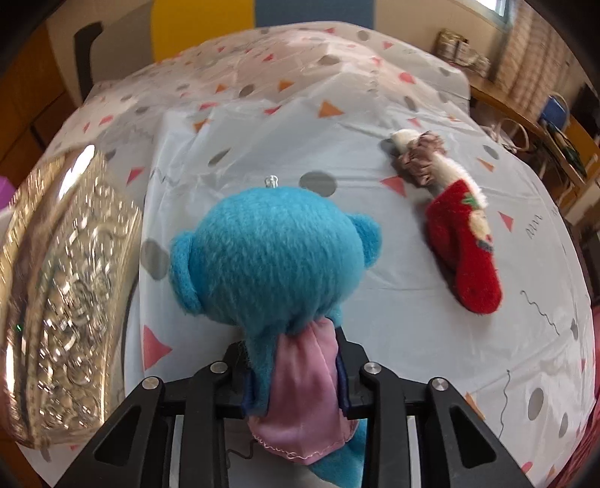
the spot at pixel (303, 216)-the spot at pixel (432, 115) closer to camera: spot at pixel (303, 216)
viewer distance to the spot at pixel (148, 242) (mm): 145
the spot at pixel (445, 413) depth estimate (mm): 49
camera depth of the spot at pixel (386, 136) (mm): 214
